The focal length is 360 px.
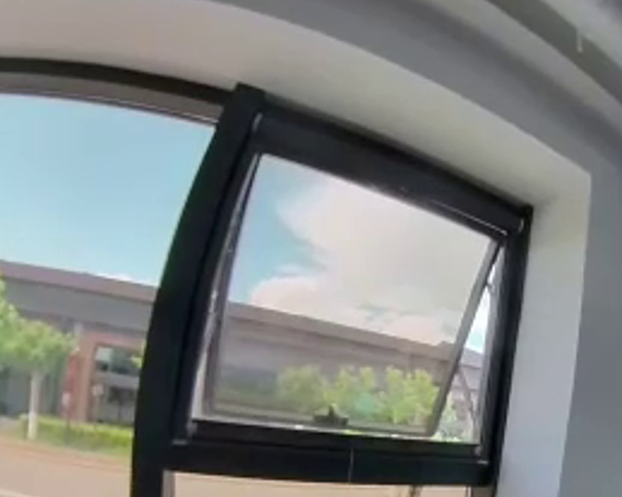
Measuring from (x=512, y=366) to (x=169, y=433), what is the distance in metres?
0.919

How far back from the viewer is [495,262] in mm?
1147

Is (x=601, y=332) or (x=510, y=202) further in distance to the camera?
(x=510, y=202)

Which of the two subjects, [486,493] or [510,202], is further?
[510,202]

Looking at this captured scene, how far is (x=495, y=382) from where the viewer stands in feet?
3.003

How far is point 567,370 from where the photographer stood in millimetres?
692

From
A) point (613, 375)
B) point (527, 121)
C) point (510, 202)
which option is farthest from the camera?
point (510, 202)

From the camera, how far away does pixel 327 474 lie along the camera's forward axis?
79.4 cm

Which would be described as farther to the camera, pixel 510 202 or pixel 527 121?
pixel 510 202

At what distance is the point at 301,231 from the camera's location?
1159 mm

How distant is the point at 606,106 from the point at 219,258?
44.83 inches

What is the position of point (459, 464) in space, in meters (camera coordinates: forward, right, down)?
(0.825, 0.376, 0.587)

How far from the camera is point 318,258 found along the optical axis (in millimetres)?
1147

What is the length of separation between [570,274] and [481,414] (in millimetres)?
488

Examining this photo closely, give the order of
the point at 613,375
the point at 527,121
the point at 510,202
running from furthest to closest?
the point at 510,202 > the point at 527,121 > the point at 613,375

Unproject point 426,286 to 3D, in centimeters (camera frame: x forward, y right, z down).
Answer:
(116.8, 36.3, 11.3)

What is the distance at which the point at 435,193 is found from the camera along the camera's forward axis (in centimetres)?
108.5

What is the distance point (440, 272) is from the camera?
46.36 inches

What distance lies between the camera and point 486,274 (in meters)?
1.166

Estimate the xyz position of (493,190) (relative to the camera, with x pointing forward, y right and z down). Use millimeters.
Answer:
(1126, 558, -218)

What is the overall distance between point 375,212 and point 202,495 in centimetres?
93.1

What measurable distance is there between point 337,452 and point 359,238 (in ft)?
2.079

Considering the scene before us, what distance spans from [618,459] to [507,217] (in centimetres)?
84.0
